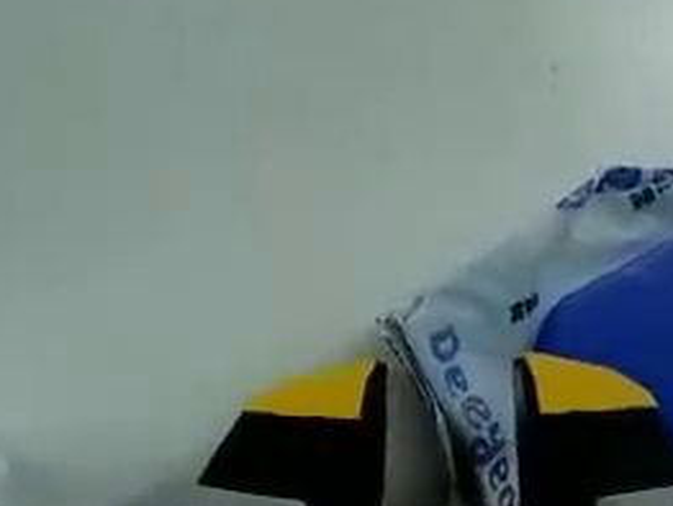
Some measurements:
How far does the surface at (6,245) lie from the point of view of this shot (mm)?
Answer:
135 mm.
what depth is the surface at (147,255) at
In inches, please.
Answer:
5.8 in.
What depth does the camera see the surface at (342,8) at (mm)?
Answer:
191 mm.
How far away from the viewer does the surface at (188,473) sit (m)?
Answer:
0.131 m.
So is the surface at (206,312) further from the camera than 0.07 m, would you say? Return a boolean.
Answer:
True
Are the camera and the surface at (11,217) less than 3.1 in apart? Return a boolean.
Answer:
False
